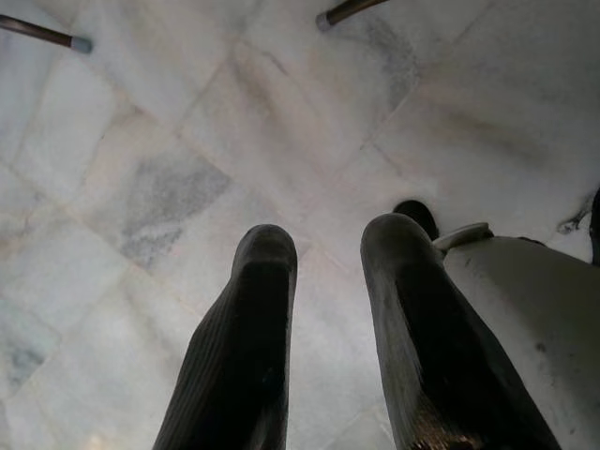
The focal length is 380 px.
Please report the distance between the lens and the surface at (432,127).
610 millimeters
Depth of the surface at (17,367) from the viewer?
800 millimeters
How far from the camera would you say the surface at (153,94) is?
678 millimeters
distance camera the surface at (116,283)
738 millimeters
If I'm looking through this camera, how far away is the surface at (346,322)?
672 millimeters
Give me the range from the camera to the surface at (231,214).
682 millimeters
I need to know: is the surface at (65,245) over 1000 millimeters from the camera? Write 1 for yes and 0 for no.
0
